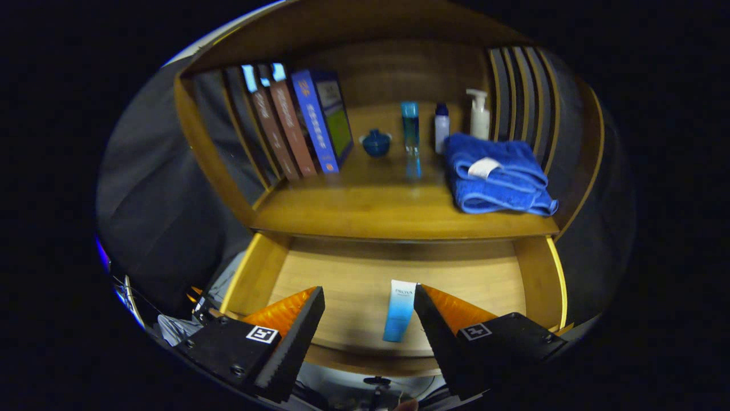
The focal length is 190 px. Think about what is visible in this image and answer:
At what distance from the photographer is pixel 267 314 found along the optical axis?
8.5 cm

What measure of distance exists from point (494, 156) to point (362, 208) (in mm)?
257

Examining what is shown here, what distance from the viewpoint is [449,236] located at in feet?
0.752

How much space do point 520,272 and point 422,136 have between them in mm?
465

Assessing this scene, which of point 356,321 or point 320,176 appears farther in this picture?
point 320,176

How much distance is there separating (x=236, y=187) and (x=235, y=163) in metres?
1.060

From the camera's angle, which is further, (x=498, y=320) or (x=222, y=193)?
(x=222, y=193)

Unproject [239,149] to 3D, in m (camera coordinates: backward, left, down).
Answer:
(-0.933, 0.847, -0.475)

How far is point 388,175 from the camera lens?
371 mm

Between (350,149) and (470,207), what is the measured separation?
36.1 cm

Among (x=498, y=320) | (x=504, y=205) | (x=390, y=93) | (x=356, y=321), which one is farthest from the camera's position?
(x=390, y=93)

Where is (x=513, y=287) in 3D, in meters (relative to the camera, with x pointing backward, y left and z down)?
(-0.240, -0.265, 0.158)

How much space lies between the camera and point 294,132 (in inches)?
13.09

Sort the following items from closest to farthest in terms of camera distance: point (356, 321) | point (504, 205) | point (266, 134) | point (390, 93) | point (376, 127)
point (504, 205), point (356, 321), point (266, 134), point (390, 93), point (376, 127)

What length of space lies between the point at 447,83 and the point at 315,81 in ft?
1.103

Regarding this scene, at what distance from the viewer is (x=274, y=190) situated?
0.399m

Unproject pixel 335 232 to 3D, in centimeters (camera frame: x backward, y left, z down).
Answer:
(-26.9, 5.0, 3.3)

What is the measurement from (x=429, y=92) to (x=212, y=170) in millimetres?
527

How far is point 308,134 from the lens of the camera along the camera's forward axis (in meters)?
0.349

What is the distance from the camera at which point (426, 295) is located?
0.119 m

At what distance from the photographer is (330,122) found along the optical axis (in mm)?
346

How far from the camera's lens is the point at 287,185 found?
0.403 metres

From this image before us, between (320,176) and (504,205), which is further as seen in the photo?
(320,176)
